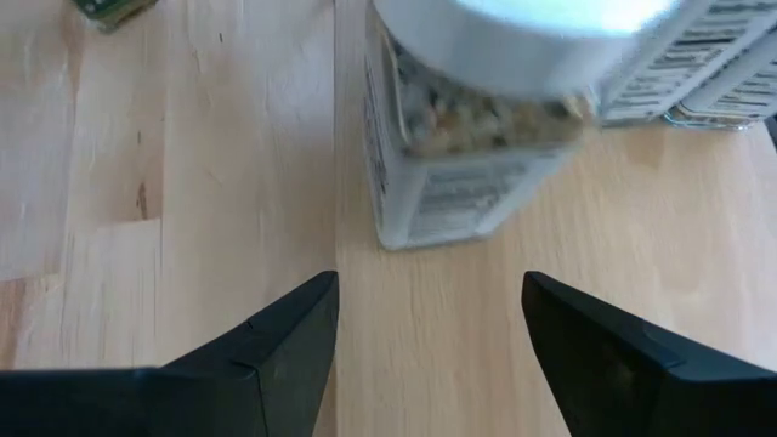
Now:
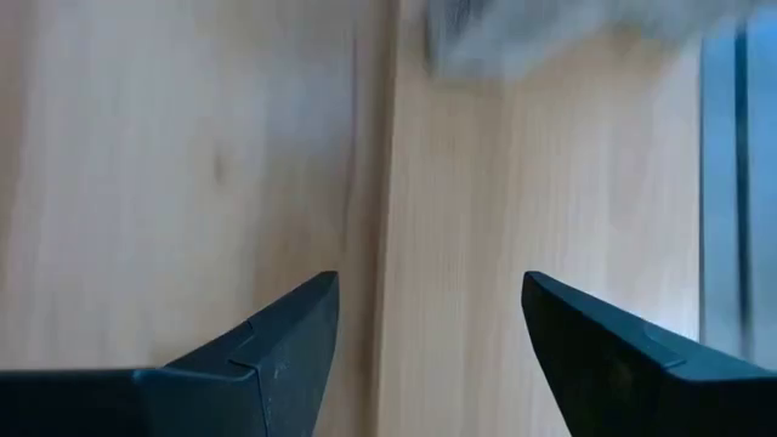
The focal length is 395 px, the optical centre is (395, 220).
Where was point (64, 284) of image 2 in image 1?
out of view
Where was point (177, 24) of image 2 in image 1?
[165, 261]
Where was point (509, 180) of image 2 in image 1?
hidden
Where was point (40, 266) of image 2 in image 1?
out of view
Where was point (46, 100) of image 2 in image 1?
hidden
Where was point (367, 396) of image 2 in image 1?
out of view
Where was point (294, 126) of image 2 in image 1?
hidden
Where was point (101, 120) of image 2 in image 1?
hidden
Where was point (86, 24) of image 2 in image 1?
[78, 291]
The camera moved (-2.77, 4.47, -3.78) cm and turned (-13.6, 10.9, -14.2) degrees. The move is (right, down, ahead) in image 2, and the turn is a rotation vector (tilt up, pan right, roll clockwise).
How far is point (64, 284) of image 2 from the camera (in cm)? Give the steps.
Same point in image 1: out of view, so can't triangulate
Depth by eye ≈ 17.2 cm
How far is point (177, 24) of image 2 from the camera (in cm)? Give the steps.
Same point in image 1: (165, 261)
Lens distortion: small
Corrected for the turn = (165, 261) rotated by (13.6, -10.9, 14.2) degrees = (52, 88)
Disparity in x = 52 - 177 = -125 px
Pixels from centre = 52 - 395 = -343 px
Depth = (focal length · move right - pixels from centre · move ahead) / disparity = (395 · (-2.77) - (-343) · (-3.78)) / (-125) = (-1094.15 - 1296.54) / (-125) = -2390.69 / (-125) = 19.1 cm
